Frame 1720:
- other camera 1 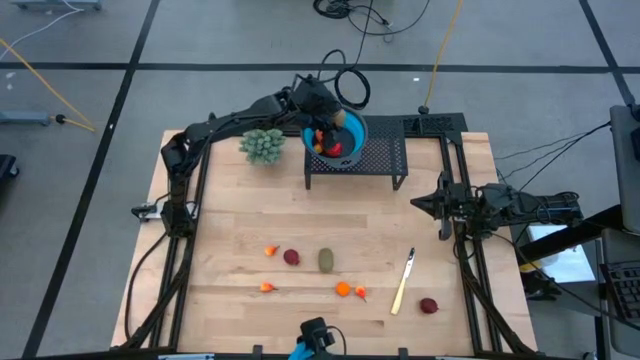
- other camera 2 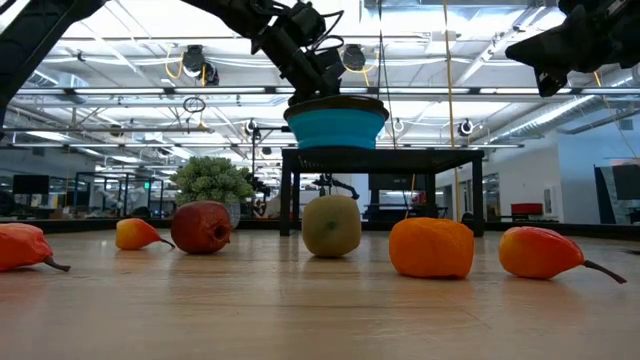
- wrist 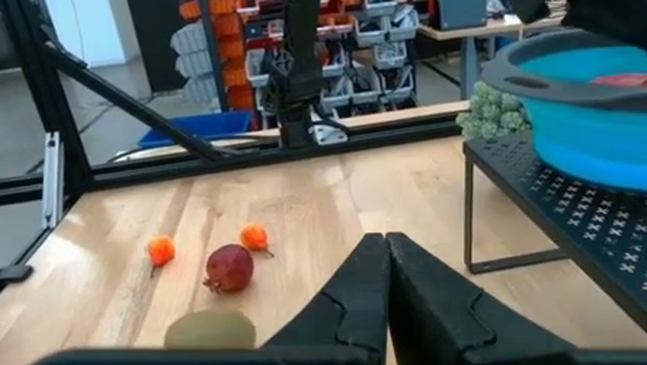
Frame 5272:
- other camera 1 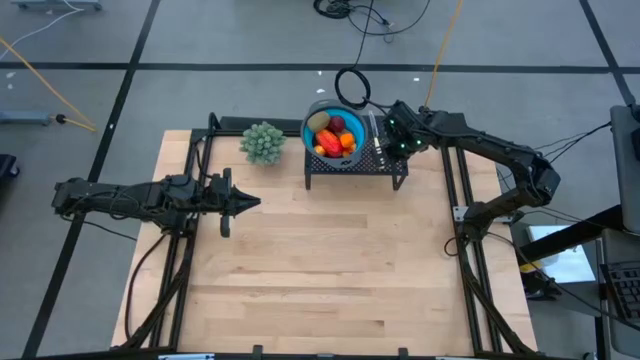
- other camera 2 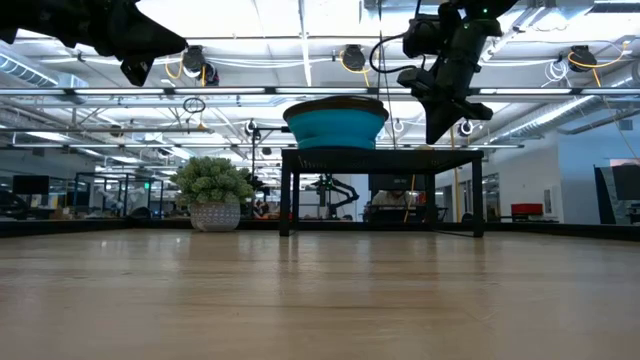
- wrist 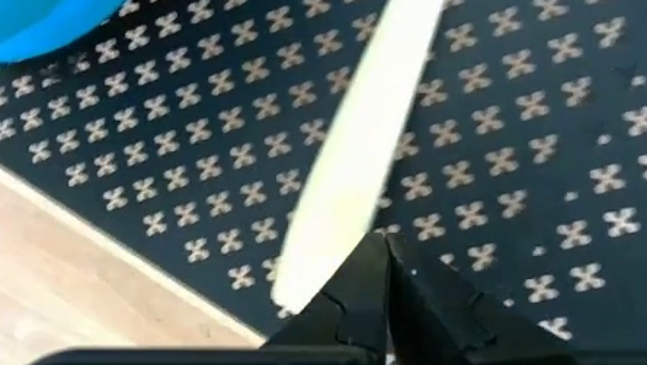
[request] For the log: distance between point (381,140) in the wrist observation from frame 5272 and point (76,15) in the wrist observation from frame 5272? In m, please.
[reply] 0.09 meters
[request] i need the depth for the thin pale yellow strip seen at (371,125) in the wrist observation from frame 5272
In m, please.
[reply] 0.12 meters
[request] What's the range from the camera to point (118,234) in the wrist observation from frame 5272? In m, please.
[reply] 0.15 meters
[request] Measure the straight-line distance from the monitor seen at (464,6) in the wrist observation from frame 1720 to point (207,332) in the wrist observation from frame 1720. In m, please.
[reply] 2.24 meters
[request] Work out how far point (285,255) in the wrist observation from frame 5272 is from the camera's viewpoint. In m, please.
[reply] 0.13 meters
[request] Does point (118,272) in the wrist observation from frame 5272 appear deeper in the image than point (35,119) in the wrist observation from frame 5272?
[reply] yes
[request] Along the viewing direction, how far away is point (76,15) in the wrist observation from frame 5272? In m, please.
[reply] 0.12 meters
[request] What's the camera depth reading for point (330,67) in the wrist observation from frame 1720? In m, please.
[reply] 2.36 meters
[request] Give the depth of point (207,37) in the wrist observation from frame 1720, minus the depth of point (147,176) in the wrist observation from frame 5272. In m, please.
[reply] 2.51 meters
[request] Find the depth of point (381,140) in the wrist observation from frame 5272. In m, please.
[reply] 0.12 meters
